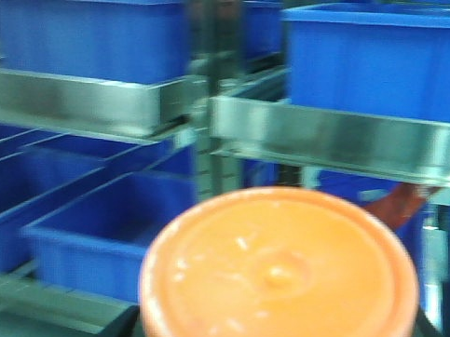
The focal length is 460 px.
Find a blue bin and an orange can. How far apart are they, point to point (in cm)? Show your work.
Blue bin: at (418, 60), depth ≈ 68.7 cm
Orange can: at (279, 292), depth ≈ 8.2 cm
Offset in the image plane ≈ 31.8 cm
Depth offset = 68.7 - 8.2 = 60.5 cm
Distance = √(offset in the image plane² + depth offset²) = √(31.8² + 60.5²) = 68.3 cm
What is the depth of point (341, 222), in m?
0.096
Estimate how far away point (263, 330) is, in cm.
7.6
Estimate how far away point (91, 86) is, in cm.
82.5
